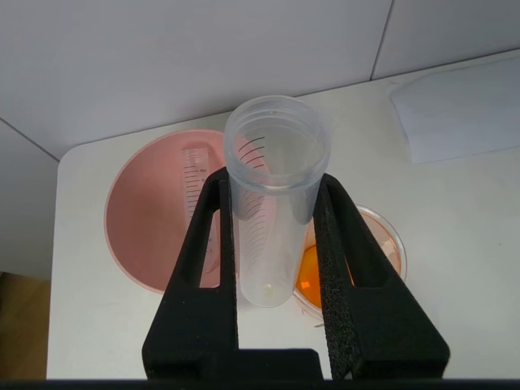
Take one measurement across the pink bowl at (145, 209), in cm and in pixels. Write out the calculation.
Physical size ≈ 13.8 cm
Edge pixels: (122, 270), (189, 130)
Apparent size = √((189 - 122)² + (270 - 130)²) = 155 px
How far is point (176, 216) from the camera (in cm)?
36.6
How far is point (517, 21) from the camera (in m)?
0.357
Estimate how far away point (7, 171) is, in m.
0.458
